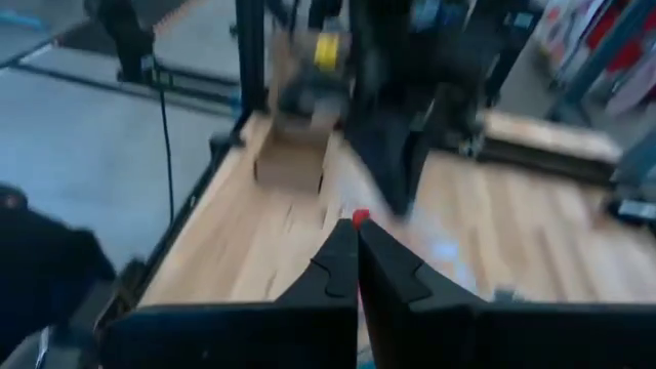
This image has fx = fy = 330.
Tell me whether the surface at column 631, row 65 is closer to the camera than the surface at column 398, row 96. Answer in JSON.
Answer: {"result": false}
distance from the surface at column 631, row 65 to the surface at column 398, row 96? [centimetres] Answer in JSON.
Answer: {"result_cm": 308.2}
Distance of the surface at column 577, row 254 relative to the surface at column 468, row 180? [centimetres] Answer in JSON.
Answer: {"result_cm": 19.3}
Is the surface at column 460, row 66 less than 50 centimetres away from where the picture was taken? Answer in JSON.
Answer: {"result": true}
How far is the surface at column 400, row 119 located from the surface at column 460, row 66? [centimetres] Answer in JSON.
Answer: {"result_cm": 5.3}
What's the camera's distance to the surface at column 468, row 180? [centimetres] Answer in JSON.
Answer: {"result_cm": 58.9}
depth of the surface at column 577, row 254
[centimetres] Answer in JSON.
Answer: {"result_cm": 50.4}
